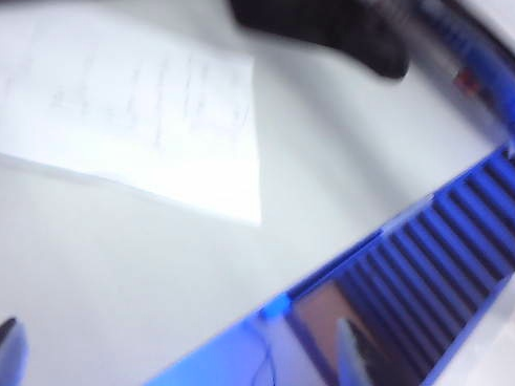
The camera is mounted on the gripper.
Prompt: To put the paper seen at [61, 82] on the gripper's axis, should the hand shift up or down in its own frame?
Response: Down.

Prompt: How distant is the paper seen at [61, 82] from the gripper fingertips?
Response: 32.5 cm.

